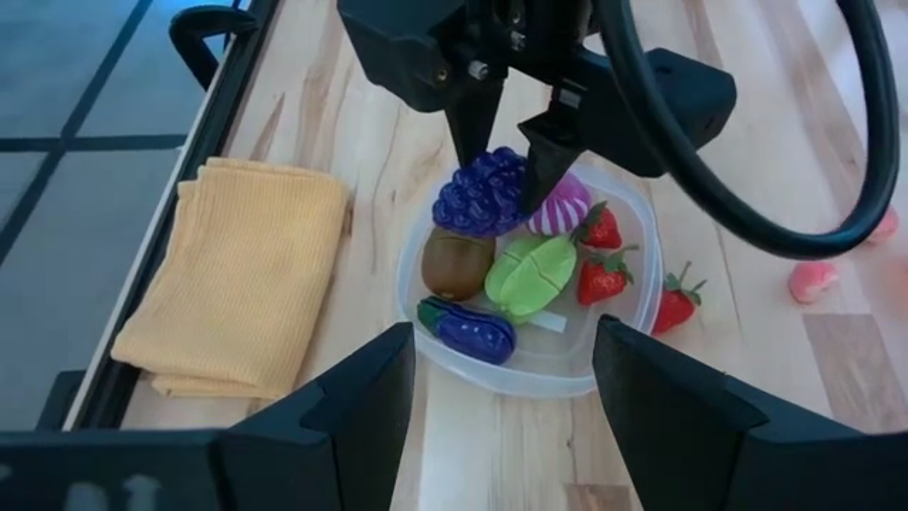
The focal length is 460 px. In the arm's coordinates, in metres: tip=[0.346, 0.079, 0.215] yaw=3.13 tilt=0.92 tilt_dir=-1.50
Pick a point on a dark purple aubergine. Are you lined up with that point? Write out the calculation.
Dark purple aubergine: at (477, 334)
Spot straight below the gripper: (511, 471)
Error right in the picture ~ -0.017 m
Error up in the picture ~ 0.078 m
Picture right, in the arm's axes = (cos(yaw), sin(yaw)) = (cos(3.13), sin(3.13)) = (-1.000, 0.012)
Picture up, in the arm's axes = (-sin(yaw), cos(yaw)) = (-0.012, -1.000)
Move = error right * picture right + error up * picture up = -0.017 * (-1.000, 0.012) + 0.078 * (-0.012, -1.000) = (0.016, -0.078) m
New position = tip + move = (0.346, 0.079) + (0.016, -0.078) = (0.362, 0.001) m
Length of the move = sqrt(0.016**2 + (-0.078)**2) = 0.080 m
Lined up (within 0.02 m)? 0.080 >= 0.02, so no
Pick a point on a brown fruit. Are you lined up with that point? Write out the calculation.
Brown fruit: at (458, 256)
Spot straight below the gripper: (511, 471)
Error right in the picture ~ -0.026 m
Error up in the picture ~ 0.128 m
Picture right, in the arm's axes = (cos(yaw), sin(yaw)) = (cos(3.13), sin(3.13)) = (-1.000, 0.012)
Picture up, in the arm's axes = (-sin(yaw), cos(yaw)) = (-0.012, -1.000)
Move = error right * picture right + error up * picture up = -0.026 * (-1.000, 0.012) + 0.128 * (-0.012, -1.000) = (0.024, -0.128) m
New position = tip + move = (0.346, 0.079) + (0.024, -0.128) = (0.370, -0.049) m
Length of the move = sqrt(0.024**2 + (-0.128)**2) = 0.130 m
Lined up (within 0.02 m)? 0.130 >= 0.02, so no
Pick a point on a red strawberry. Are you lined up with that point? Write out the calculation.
Red strawberry: at (678, 303)
Spot straight below the gripper: (511, 471)
Error right in the picture ~ 0.118 m
Error up in the picture ~ 0.096 m
Picture right, in the arm's axes = (cos(yaw), sin(yaw)) = (cos(3.13), sin(3.13)) = (-1.000, 0.012)
Picture up, in the arm's axes = (-sin(yaw), cos(yaw)) = (-0.012, -1.000)
Move = error right * picture right + error up * picture up = 0.118 * (-1.000, 0.012) + 0.096 * (-0.012, -1.000) = (-0.119, -0.095) m
New position = tip + move = (0.346, 0.079) + (-0.119, -0.095) = (0.227, -0.016) m
Length of the move = sqrt((-0.119)**2 + (-0.095)**2) = 0.152 m
Lined up (within 0.02 m)? 0.152 >= 0.02, so no
